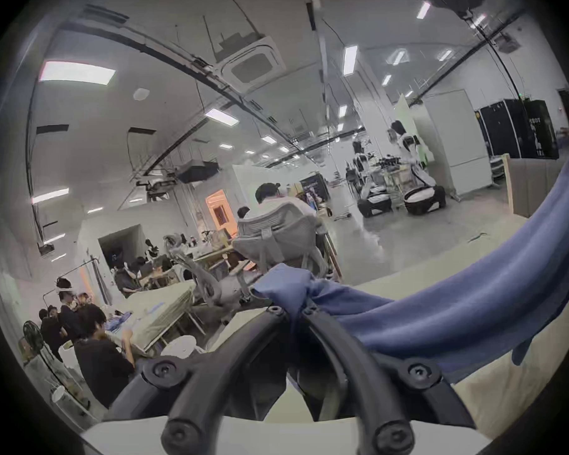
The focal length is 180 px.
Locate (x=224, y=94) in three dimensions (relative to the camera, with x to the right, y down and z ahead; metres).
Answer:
(-1.281, -2.776, 2.931)

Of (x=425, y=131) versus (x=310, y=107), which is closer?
(x=425, y=131)

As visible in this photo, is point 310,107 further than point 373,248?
Yes

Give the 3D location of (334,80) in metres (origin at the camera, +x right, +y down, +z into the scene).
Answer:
(1.754, -5.294, 4.812)

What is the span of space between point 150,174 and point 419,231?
762.9cm

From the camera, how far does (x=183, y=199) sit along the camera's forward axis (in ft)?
22.075

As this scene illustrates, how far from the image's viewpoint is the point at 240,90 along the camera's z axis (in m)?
2.603

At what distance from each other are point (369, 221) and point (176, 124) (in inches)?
261.76

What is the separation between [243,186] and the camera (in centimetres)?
683.7

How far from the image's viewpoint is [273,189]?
56.88 inches

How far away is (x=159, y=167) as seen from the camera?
18.983 ft

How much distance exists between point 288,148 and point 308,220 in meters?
7.573

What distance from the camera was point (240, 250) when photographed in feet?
3.459

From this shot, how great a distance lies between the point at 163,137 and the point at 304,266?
23.419 ft

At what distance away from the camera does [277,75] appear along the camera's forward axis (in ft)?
14.709

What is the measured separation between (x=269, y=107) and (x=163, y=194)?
5765 millimetres

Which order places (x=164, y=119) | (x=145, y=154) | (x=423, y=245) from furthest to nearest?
(x=145, y=154)
(x=164, y=119)
(x=423, y=245)

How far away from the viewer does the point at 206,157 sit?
267.24 inches

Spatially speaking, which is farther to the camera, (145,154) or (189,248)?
(145,154)

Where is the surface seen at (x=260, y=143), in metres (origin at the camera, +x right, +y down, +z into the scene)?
(-1.081, -3.732, 7.357)

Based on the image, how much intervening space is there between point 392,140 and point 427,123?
2.735m

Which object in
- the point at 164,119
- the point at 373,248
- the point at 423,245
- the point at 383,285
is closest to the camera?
the point at 383,285

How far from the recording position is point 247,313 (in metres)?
1.018
